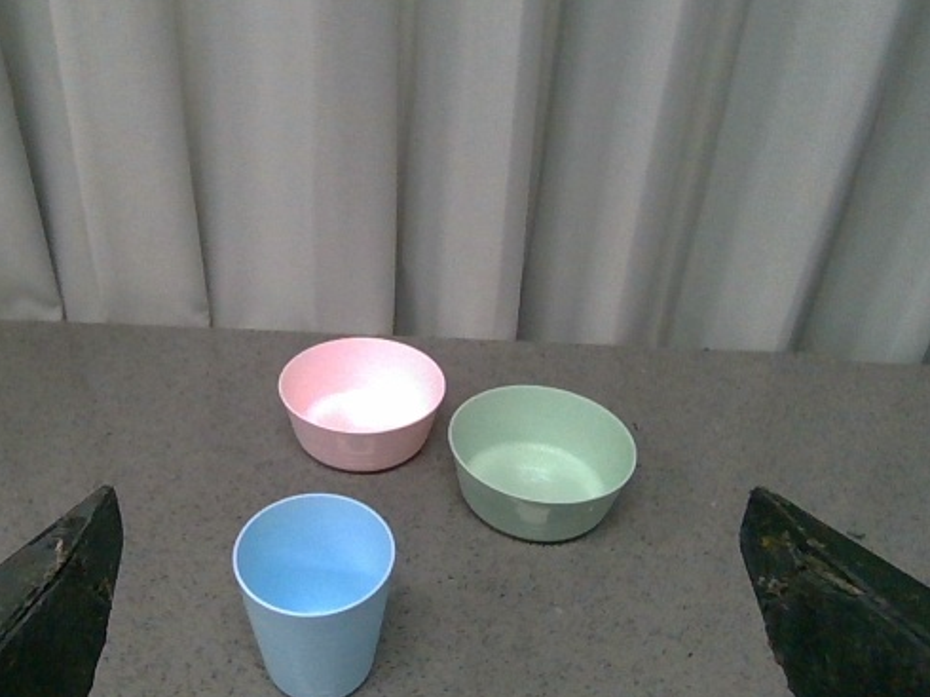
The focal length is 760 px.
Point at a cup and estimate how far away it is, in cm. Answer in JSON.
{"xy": [312, 557], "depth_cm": 41.0}
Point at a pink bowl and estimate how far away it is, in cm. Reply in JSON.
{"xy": [359, 395], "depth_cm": 60.6}
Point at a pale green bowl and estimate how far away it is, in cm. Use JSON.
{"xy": [545, 460], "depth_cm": 53.7}
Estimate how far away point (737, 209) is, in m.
0.653
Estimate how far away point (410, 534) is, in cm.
48.5
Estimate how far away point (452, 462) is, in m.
0.546
